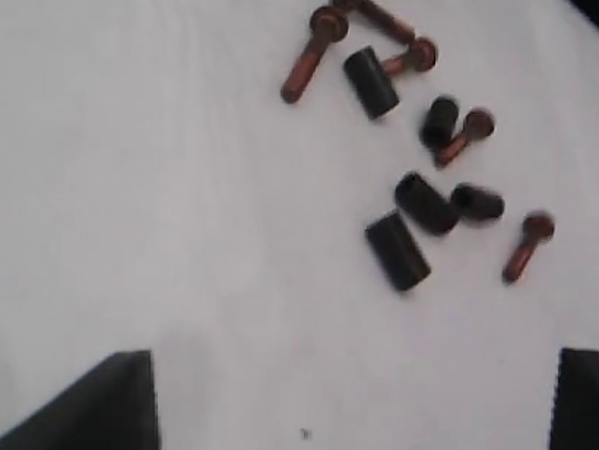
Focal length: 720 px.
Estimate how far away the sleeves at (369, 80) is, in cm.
39.2
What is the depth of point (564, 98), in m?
0.654
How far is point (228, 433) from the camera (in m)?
0.232
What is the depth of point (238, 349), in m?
0.251
